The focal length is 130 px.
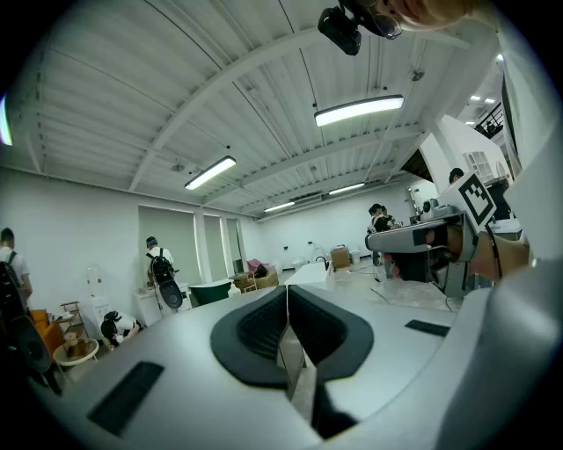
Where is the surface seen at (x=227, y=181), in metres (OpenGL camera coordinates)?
(-1.123, 0.859, -2.537)

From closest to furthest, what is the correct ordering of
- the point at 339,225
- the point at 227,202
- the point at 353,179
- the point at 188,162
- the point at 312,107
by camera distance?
the point at 312,107 < the point at 188,162 < the point at 353,179 < the point at 227,202 < the point at 339,225

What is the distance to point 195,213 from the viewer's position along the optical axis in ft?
10.903

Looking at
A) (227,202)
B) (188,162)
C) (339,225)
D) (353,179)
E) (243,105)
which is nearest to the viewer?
(243,105)

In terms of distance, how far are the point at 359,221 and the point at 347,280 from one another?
101.89 inches

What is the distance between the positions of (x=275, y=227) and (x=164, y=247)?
4.077m

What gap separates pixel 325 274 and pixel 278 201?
9.323ft

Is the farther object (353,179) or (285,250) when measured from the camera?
(285,250)

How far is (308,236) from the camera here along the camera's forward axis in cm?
523.7

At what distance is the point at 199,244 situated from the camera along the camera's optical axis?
3225 millimetres

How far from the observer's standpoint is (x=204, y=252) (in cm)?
327.4

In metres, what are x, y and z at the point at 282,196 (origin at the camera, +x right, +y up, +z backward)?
(0.017, 0.880, -4.265)

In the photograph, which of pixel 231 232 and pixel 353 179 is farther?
pixel 231 232

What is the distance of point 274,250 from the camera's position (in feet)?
18.475

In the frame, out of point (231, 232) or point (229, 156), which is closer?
point (229, 156)

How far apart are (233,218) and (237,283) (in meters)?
2.363

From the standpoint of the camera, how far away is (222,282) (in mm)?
3057

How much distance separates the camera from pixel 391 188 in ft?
14.019

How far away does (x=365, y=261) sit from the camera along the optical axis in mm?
4107

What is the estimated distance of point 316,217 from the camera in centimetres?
517.6

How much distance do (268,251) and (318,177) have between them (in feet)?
12.171

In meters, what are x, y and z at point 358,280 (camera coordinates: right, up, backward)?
(1.830, -1.387, -2.791)

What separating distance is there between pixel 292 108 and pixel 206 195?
9.737ft
